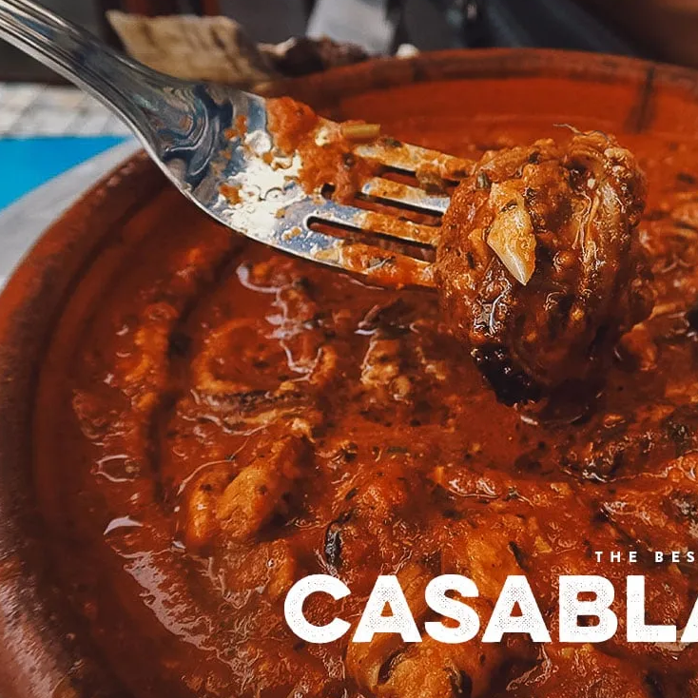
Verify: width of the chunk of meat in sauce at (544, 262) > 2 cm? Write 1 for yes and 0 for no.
1
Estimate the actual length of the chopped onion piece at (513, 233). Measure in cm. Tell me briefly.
1.9 cm end to end.
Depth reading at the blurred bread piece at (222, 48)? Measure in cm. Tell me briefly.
The blurred bread piece at (222, 48) sits about 29.9 cm away.
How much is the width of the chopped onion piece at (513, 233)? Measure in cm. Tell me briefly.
That'd be about 0.9 cm.
